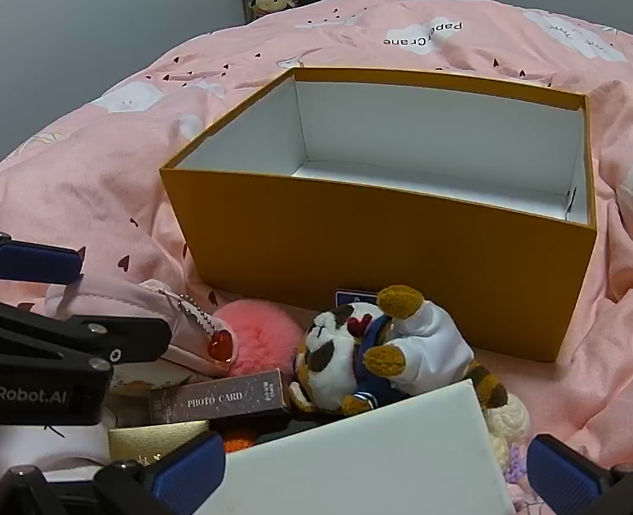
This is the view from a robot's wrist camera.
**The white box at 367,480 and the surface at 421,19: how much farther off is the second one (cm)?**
About 71.3 centimeters

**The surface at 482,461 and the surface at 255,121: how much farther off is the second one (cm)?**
About 27.5 centimeters

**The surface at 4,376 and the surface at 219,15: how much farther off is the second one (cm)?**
About 193.5 centimeters

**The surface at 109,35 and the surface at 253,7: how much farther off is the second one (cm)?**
About 61.8 centimeters

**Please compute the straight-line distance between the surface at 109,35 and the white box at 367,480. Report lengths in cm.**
About 182.0 centimeters

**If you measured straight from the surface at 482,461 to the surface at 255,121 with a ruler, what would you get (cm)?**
About 36.2 centimeters

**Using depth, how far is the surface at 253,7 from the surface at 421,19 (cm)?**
About 155.5 centimeters

